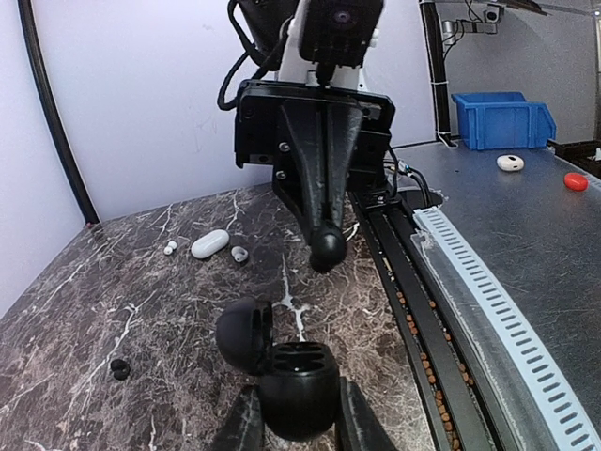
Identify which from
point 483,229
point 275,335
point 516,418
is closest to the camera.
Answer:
point 516,418

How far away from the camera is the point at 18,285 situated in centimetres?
53.6

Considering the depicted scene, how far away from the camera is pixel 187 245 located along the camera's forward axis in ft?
1.779

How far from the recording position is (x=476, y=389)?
212mm

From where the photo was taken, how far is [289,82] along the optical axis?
0.190 metres

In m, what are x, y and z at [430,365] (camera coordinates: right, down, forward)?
(0.122, 0.123, 0.250)

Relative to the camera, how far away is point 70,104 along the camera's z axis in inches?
27.68

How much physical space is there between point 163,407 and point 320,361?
0.840ft

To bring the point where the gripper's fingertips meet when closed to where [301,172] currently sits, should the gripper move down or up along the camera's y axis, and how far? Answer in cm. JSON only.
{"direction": "up", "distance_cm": 8.0}

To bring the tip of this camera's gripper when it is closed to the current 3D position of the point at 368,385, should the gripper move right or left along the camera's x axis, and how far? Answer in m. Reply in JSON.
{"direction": "right", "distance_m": 0.062}

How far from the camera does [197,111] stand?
729 mm

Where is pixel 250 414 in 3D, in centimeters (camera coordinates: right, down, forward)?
(-1.1, 5.0, 7.5)

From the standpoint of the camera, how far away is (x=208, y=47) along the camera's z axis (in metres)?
0.654

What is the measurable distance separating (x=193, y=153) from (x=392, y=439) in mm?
751

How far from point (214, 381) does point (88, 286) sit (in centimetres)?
35.9

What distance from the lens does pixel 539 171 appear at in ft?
1.635

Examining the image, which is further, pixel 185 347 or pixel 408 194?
pixel 408 194

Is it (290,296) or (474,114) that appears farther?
(474,114)

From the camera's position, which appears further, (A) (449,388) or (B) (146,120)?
(B) (146,120)

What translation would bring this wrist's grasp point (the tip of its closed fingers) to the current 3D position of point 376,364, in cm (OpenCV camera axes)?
(7.2, 6.8, 17.2)

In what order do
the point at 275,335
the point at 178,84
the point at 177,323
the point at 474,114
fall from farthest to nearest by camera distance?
the point at 178,84 → the point at 474,114 → the point at 177,323 → the point at 275,335

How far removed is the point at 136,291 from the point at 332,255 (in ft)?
1.353

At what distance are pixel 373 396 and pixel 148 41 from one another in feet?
2.716

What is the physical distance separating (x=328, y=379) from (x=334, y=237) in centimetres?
7.0

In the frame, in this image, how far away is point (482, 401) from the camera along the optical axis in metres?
0.201

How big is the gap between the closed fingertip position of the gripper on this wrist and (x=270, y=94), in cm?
15.4

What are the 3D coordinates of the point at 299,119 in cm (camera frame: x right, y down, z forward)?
(0.3, -5.7, 16.5)
